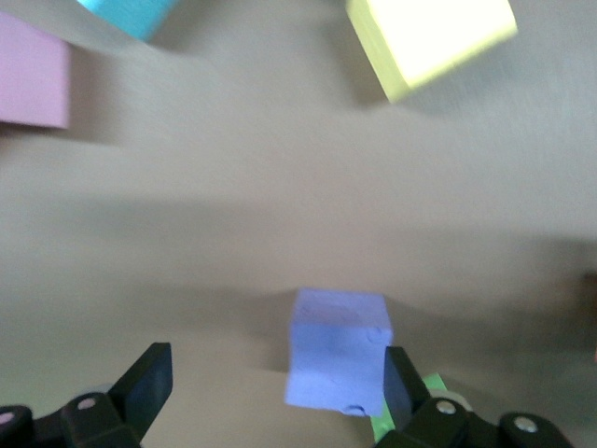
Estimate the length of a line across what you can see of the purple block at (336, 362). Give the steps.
Actual size ≈ 8.1 cm
Endpoints: (330, 410), (347, 291)
Apparent size = √((347 - 330)² + (410 - 291)²) = 120 px
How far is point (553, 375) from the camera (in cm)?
26.9
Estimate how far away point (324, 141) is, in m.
0.249
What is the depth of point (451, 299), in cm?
26.3
